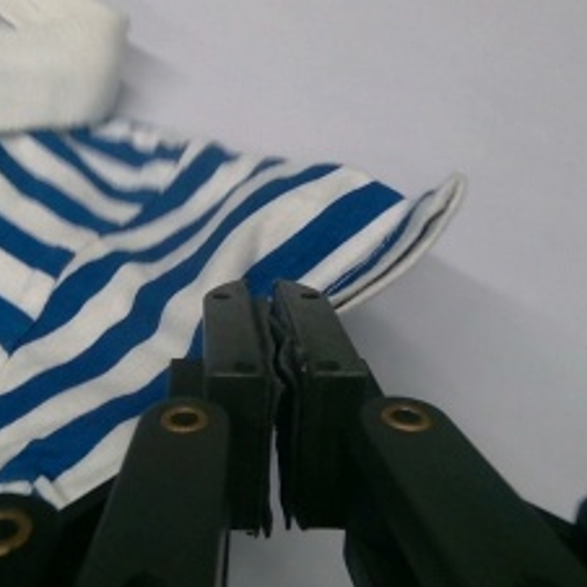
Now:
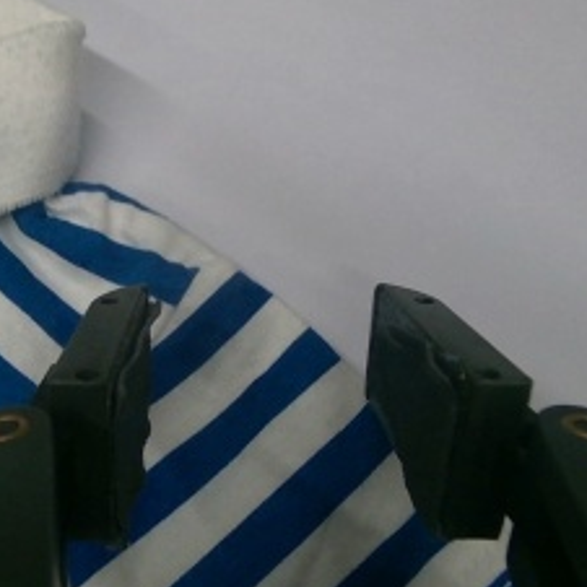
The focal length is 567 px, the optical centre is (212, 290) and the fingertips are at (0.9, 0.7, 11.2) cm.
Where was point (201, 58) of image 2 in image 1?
[205, 49]
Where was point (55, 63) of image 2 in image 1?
[109, 38]
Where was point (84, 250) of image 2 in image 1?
[115, 153]
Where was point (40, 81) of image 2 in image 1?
[98, 48]
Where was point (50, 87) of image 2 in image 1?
[105, 52]
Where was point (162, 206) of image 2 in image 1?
[169, 133]
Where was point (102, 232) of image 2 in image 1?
[128, 145]
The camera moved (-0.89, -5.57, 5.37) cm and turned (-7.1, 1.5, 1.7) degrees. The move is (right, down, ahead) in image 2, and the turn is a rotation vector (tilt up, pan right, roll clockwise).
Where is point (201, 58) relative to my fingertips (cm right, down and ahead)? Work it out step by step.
In image 1: (205, 49)
Lens distortion: small
Without the rotation = (205, 49) rotated by (7.1, -1.5, -1.7) degrees = (181, -39)
Parallax in y = -39 - 58 = -97 px
Pixels from centre = -39 - 290 = -329 px
Depth = (focal length × move down - pixels from centre × move ahead) / parallax = (567 × (-5.57) - (-329) × 5.37) / (-97) = (-3158.19 - (-1766.73)) / (-97) = -1391.46 / (-97) = 14.3 cm
Right of the camera = (x - centre x) × depth / focal length = (201 - 212) × 14.3 / 567 = -0.3 cm
Down from the camera = (y - centre y) × depth / focal length = (58 - 290) × 14.3 / 567 = -5.9 cm
Offset = (right, down, depth) - fingertips = (-0.3, -5.9, 14.3) - (0.9, 0.7, 11.2) = (-1.2, -6.6, 3.1) cm
Is that point where the fingertips would close? no
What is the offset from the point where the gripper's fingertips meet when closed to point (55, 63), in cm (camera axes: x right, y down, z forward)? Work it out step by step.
In image 1: (109, 38)
Lens distortion: small
Without the rotation = (109, 38) rotated by (7.1, -1.5, -1.7) degrees = (77, -50)
Parallax in y = -50 - 63 = -113 px
Pixels from centre = -50 - 290 = -340 px
Depth = (focal length × move down - pixels from centre × move ahead) / parallax = (567 × (-5.57) - (-340) × 5.37) / (-113) = (-3158.19 - (-1825.8)) / (-113) = -1332.39 / (-113) = 11.8 cm
Right of the camera = (x - centre x) × depth / focal length = (55 - 212) × 11.8 / 567 = -3.3 cm
Down from the camera = (y - centre y) × depth / focal length = (63 - 290) × 11.8 / 567 = -4.7 cm
Offset = (right, down, depth) - fingertips = (-3.3, -4.7, 11.8) - (0.9, 0.7, 11.2) = (-4.2, -5.4, 0.6) cm
Is that point where the fingertips would close? no
